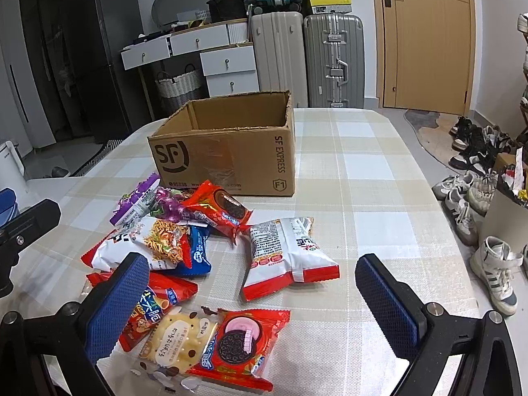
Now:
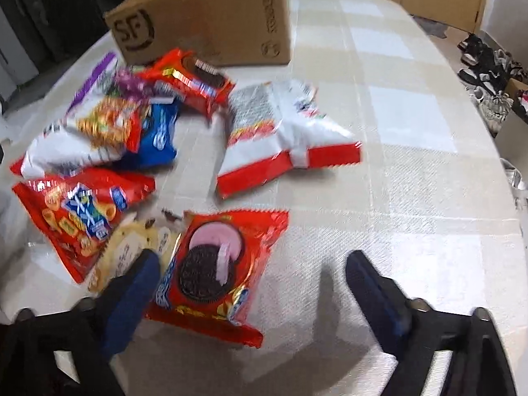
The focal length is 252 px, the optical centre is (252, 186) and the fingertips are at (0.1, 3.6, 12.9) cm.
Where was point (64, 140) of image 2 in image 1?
[131, 249]
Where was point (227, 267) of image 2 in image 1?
[251, 343]
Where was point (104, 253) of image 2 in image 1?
[154, 331]
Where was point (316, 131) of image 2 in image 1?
[310, 258]
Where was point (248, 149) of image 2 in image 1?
[264, 270]
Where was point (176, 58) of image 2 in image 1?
[210, 192]
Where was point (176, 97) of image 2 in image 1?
[210, 224]
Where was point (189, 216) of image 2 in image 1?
[222, 312]
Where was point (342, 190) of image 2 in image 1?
[328, 295]
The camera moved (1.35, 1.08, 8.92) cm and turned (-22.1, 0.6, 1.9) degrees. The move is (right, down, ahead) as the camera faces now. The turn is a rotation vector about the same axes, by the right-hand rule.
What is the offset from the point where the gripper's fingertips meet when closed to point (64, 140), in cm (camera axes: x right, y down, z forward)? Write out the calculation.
Match in image 1: (131, 249)
Lens distortion: too large to triangulate
Depth by eye ~ 14.0 cm
Right of the camera ~ -13.3 cm
Down from the camera ~ -3.3 cm
From the fingertips = (right, down, depth) - fingertips = (-13.3, -3.3, 14.0) - (0.1, 3.6, 12.9) = (-13.4, -6.9, 1.1) cm
Between the fingers? no
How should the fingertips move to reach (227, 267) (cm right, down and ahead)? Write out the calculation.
Match in image 1: (251, 343)
Lens distortion: too large to triangulate
Depth by eye ~ 13.1 cm
Right of the camera ~ -1.3 cm
Down from the camera ~ 4.4 cm
From the fingertips = (right, down, depth) - fingertips = (-1.3, 4.4, 13.1) - (0.1, 3.6, 12.9) = (-1.4, 0.8, 0.2) cm
Between the fingers? yes
